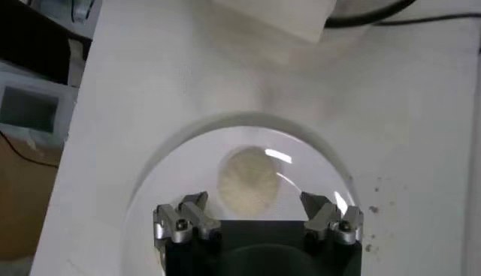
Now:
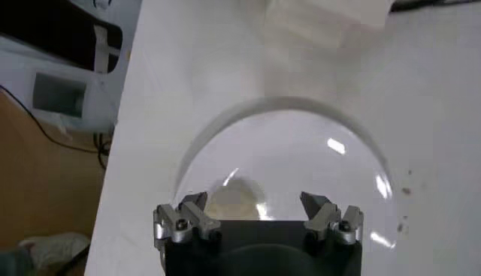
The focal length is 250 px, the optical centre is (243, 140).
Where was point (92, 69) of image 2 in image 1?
[65, 83]
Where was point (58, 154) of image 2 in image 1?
[28, 171]
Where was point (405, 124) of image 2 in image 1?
[370, 141]
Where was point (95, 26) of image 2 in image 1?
[70, 40]
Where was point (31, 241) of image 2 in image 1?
out of view
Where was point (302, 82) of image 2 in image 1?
[266, 98]
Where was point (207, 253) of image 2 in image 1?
on the gripper
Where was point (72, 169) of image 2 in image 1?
[43, 186]
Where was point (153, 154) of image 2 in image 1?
[108, 171]
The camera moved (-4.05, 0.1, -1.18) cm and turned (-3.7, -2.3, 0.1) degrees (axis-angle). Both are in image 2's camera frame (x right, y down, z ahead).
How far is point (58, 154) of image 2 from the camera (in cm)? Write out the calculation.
Same point in image 1: (28, 171)
Lens distortion: small
Without the rotation = (28, 171) rotated by (3.7, 2.3, -0.1) degrees = (46, 154)
Disparity in x = 46 − 58 = -12 px
Pixels from centre = 46 − 243 = -197 px
Depth = (focal length × move right − pixels from centre × move ahead) / disparity = (250 × (-4.05) − (-197) × (-1.18)) / (-12) = (-1012.5 − 232.46) / (-12) = -1244.96 / (-12) = 103.7 cm
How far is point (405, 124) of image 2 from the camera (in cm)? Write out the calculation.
Same point in image 1: (370, 141)
Lens distortion: small
Without the rotation = (370, 141) rotated by (3.7, 2.3, -0.1) degrees = (383, 124)
Disparity in x = 383 − 405 = -22 px
Pixels from centre = 383 − 243 = 140 px
Depth = (focal length × move right − pixels from centre × move ahead) / disparity = (250 × (-4.05) − 140 × (-1.18)) / (-22) = (-1012.5 − (-165.2)) / (-22) = -847.3 / (-22) = 38.5 cm
